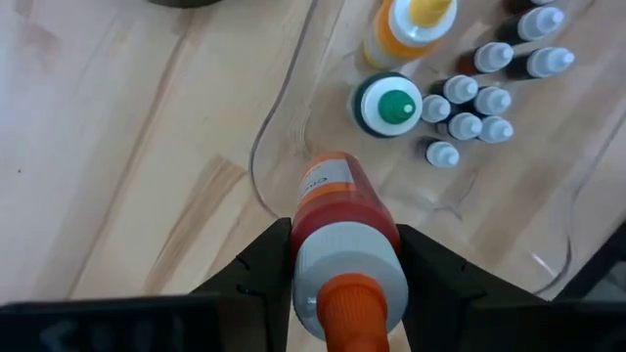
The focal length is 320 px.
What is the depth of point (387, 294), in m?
0.077
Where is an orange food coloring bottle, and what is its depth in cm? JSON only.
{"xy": [340, 220], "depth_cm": 9.0}
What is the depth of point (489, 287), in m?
0.063
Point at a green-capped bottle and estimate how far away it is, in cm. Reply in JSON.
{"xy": [388, 104], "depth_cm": 14.8}
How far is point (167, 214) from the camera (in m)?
0.269
